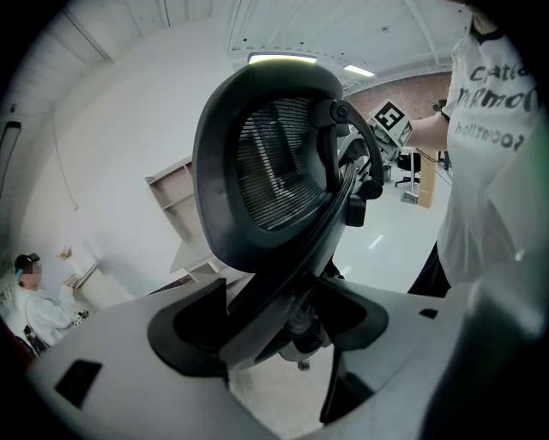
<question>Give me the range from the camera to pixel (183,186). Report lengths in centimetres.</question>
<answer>92 cm or so.</answer>
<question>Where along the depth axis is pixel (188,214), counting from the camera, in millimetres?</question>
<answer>Its depth is about 1010 mm.</answer>
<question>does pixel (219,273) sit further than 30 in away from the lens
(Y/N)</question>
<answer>Y</answer>
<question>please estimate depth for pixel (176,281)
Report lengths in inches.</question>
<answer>I'd say 43 in.</answer>
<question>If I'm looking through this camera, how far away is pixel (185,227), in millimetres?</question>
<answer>1028 mm from the camera.</answer>
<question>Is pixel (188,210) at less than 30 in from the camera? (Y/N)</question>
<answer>N</answer>
